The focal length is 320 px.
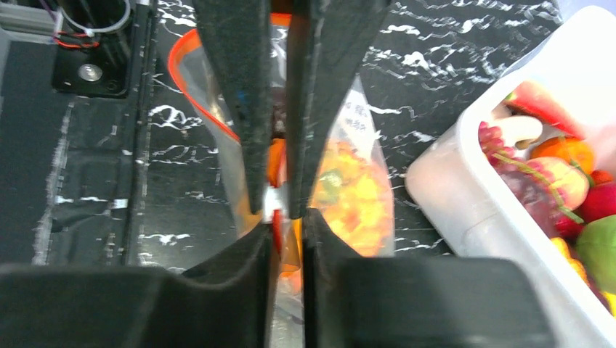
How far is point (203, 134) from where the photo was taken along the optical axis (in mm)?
353

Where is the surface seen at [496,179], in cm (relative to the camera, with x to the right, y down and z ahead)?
(15.6, 0.2, 26.0)

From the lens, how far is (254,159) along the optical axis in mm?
98

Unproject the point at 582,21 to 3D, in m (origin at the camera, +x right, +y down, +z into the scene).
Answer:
(0.315, -0.179, 0.359)

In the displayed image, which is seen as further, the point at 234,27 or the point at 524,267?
the point at 524,267

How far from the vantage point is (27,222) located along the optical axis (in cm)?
28.6

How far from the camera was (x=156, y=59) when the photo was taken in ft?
1.184

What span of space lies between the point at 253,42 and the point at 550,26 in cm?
73.6

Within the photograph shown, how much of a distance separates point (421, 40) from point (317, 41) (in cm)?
47.6

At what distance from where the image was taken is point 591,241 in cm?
33.3

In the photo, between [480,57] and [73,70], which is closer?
[73,70]

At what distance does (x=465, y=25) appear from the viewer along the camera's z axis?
52.1 centimetres

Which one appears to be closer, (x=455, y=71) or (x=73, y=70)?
(x=73, y=70)

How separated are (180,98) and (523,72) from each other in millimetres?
362

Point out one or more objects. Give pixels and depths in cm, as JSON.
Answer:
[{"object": "white tub", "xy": [465, 181], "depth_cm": 29.8}]

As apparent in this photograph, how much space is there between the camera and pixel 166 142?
13.38 inches

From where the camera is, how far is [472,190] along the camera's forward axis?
0.970 feet

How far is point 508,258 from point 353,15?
317mm
